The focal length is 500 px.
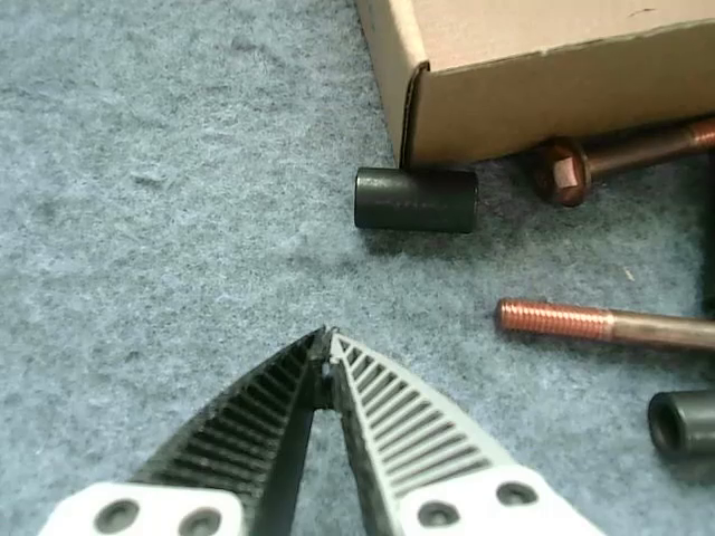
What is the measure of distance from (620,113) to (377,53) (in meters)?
0.072

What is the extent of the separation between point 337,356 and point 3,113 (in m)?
0.147

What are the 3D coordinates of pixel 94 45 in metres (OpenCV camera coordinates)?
(-0.091, -0.078, 0.176)

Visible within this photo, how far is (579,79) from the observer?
4.84 inches

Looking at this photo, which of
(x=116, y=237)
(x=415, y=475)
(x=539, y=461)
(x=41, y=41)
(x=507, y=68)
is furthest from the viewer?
(x=41, y=41)

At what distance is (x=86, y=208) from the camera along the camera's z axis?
0.160 m

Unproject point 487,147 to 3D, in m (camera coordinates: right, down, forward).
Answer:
(0.039, -0.035, 0.149)

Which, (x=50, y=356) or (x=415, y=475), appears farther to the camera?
(x=50, y=356)

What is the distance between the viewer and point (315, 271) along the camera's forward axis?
0.151 metres

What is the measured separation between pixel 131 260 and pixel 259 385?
2.92 inches

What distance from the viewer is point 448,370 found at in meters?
0.142

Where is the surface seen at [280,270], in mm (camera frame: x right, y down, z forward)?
(-23, 1, 152)

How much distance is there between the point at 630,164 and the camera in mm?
149

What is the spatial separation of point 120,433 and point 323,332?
0.066 m

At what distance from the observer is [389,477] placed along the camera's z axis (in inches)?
3.19

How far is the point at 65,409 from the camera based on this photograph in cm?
14.4

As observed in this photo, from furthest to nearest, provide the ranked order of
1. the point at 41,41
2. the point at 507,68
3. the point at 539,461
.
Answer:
the point at 41,41
the point at 539,461
the point at 507,68

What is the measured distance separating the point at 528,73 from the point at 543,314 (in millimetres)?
62

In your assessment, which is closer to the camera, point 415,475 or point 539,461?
point 415,475

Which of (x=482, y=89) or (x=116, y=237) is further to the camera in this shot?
(x=116, y=237)

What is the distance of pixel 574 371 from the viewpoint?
141 mm

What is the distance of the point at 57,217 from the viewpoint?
0.160 m
